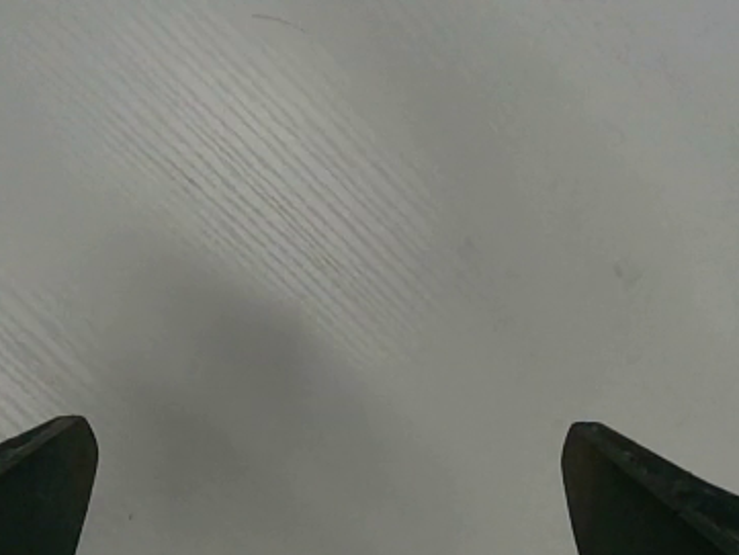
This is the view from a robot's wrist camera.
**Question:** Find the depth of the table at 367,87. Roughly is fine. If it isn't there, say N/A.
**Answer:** 27 centimeters

